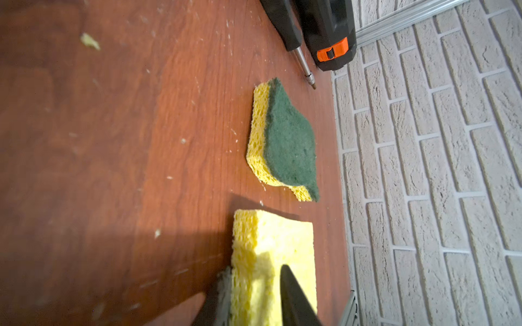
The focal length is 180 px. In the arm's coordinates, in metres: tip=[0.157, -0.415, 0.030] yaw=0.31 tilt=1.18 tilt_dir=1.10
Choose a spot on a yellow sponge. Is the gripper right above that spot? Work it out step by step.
Yellow sponge: pixel (276, 240)
Spot straight below the gripper: (257, 271)
Gap right in the picture ≈ 0.006 m
Gap up in the picture ≈ 0.015 m
Picture right, in the arm's axes = (cos(yaw), sin(yaw)) = (cos(0.31), sin(0.31)) = (0.952, 0.305)
Picture up, in the arm's axes = (-sin(yaw), cos(yaw)) = (-0.305, 0.952)
Move = gap right × picture right + gap up × picture up = 0.006 × (0.952, 0.305) + 0.015 × (-0.305, 0.952) = (0.001, 0.016) m
New position = tip + move = (0.157, -0.415) + (0.001, 0.016) = (0.158, -0.399) m
Distance to move = √(0.001² + 0.016²) = 0.016 m
Lined up (within 0.02 m)? 0.016 < 0.02, so yes
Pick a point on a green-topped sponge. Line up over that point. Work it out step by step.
Green-topped sponge: pixel (288, 141)
Spot straight below the gripper: (257, 271)
Gap right in the picture ≈ 0.038 m
Gap up in the picture ≈ 0.080 m
Picture right, in the arm's axes = (cos(yaw), sin(yaw)) = (cos(0.31), sin(0.31)) = (0.952, 0.305)
Picture up, in the arm's axes = (-sin(yaw), cos(yaw)) = (-0.305, 0.952)
Move = gap right × picture right + gap up × picture up = 0.038 × (0.952, 0.305) + 0.080 × (-0.305, 0.952) = (0.012, 0.088) m
New position = tip + move = (0.157, -0.415) + (0.012, 0.088) = (0.169, -0.327) m
Distance to move = √(0.012² + 0.088²) = 0.089 m
Lined up before moving (within 0.02 m)? 0.089 ≥ 0.02, so no
